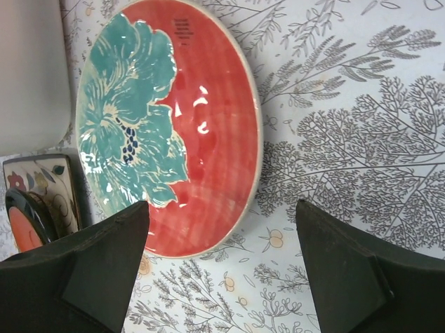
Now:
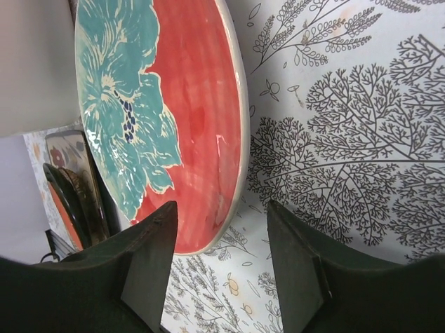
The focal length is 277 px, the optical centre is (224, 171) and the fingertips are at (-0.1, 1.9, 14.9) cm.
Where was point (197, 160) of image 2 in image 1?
[205, 176]
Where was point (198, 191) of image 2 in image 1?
[206, 201]
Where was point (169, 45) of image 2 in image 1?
[185, 85]
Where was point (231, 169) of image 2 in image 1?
[244, 181]
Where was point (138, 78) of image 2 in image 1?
[147, 108]
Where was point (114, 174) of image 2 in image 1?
[108, 193]
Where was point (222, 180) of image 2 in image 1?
[234, 191]
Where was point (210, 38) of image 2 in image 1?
[229, 83]
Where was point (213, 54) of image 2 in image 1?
[230, 94]
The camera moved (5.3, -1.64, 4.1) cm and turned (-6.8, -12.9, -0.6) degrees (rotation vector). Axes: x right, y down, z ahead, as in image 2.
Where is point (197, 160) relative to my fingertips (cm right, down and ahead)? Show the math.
In image 1: (205, 176)
Lens distortion: small
Corrected for the turn = (205, 176) rotated by (6.8, 12.9, 0.6) degrees = (268, 143)
Disparity in x = 268 − 197 = 71 px
Pixels from centre = 268 − 224 = 44 px
Depth = (focal length × move right − pixels from centre × move ahead) ÷ disparity = (277 × 5.3 − 44 × 4.1) ÷ 71 = (1468.1 − 180.4) ÷ 71 = 1287.7 ÷ 71 = 18.1 cm
Right of the camera = (x − centre x) × depth ÷ focal length = (197 − 224) × 18.1 ÷ 277 = -1.8 cm
Down from the camera = (y − centre y) × depth ÷ focal length = (160 − 171) × 18.1 ÷ 277 = -0.7 cm
Offset = (right, down, depth) − fingertips = (-1.8, -0.7, 18.1) − (-0.1, 1.9, 14.9) = (-1.7, -2.6, 3.2) cm
Between the fingers? no
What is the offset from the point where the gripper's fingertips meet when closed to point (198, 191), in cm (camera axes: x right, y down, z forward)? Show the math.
In image 1: (206, 201)
Lens distortion: small
Corrected for the turn = (206, 201) rotated by (6.8, 12.9, 0.6) degrees = (269, 168)
Disparity in x = 269 − 198 = 71 px
Pixels from centre = 269 − 224 = 45 px
Depth = (focal length × move right − pixels from centre × move ahead) ÷ disparity = (277 × 5.3 − 45 × 4.1) ÷ 71 = (1468.1 − 184.5) ÷ 71 = 1283.6 ÷ 71 = 18.1 cm
Right of the camera = (x − centre x) × depth ÷ focal length = (198 − 224) × 18.1 ÷ 277 = -1.7 cm
Down from the camera = (y − centre y) × depth ÷ focal length = (191 − 171) × 18.1 ÷ 277 = 1.3 cm
Offset = (right, down, depth) − fingertips = (-1.7, 1.3, 18.1) − (-0.1, 1.9, 14.9) = (-1.6, -0.6, 3.2) cm
Between the fingers? no
